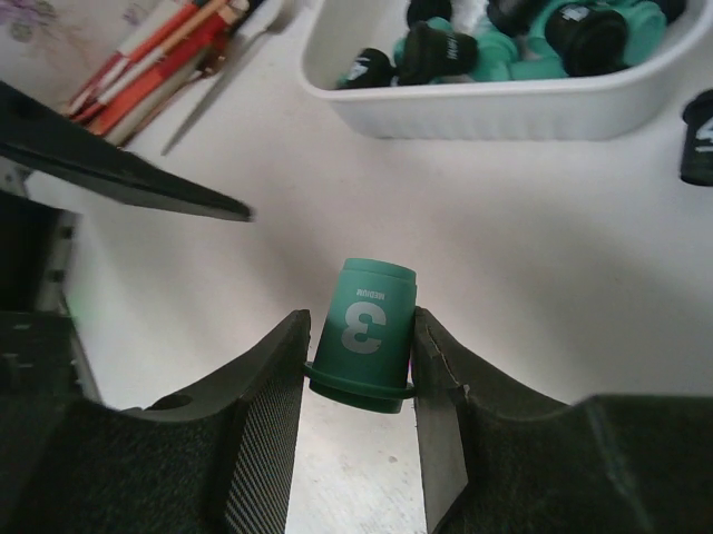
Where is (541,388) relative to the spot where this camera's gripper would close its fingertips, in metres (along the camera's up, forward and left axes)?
(-0.045, 0.080, -0.101)

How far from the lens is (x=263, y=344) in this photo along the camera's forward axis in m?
0.11

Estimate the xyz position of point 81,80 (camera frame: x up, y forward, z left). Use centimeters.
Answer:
(25.7, 58.7, 37.7)

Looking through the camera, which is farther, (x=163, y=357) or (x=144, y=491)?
(x=163, y=357)

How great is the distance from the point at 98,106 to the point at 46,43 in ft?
0.43

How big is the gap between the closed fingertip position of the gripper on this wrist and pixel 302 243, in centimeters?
19.1

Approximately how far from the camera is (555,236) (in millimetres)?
254

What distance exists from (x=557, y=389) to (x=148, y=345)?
1.024ft

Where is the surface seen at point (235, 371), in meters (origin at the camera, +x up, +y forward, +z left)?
(-0.021, 0.092, 0.026)

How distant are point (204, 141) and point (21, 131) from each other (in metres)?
0.31

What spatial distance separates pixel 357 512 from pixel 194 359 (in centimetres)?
17.0

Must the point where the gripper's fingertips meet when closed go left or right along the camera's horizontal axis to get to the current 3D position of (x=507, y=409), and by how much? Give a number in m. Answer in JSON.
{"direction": "right", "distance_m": 0.028}

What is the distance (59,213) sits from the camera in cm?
18.9

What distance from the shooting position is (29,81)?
554 millimetres

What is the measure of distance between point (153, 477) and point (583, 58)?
0.28m

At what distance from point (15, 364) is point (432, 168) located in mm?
254

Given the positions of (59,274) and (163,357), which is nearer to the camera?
(59,274)

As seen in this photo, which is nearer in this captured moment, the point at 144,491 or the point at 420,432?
the point at 144,491

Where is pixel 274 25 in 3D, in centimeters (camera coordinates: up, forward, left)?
(25.4, 45.0, 8.8)

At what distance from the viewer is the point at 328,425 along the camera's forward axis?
27.1 cm

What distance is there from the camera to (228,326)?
333 millimetres

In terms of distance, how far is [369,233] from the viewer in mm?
310

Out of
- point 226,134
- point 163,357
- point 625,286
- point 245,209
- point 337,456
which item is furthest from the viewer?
point 226,134

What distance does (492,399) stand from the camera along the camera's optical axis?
0.07m

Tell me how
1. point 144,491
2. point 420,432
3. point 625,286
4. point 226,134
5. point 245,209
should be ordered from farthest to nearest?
point 226,134
point 625,286
point 245,209
point 420,432
point 144,491

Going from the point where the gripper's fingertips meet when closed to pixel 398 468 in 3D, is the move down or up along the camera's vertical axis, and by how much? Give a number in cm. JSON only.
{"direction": "down", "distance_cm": 9.4}

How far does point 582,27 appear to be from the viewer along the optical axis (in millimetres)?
234
